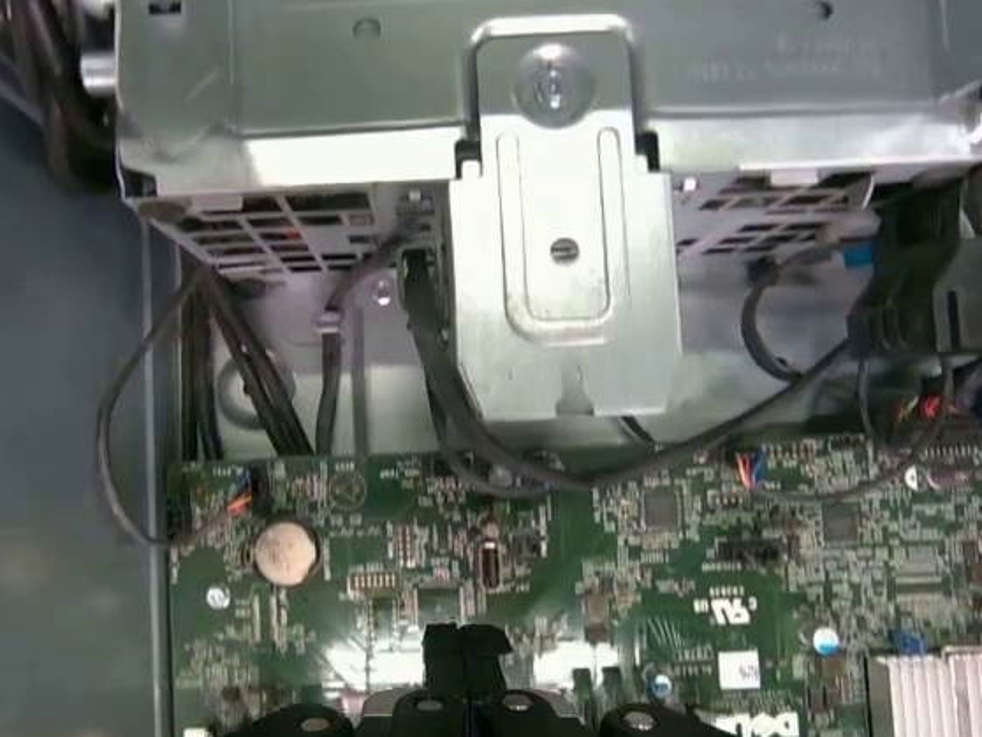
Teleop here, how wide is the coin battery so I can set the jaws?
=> 2.1 centimeters
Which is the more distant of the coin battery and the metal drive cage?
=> The coin battery
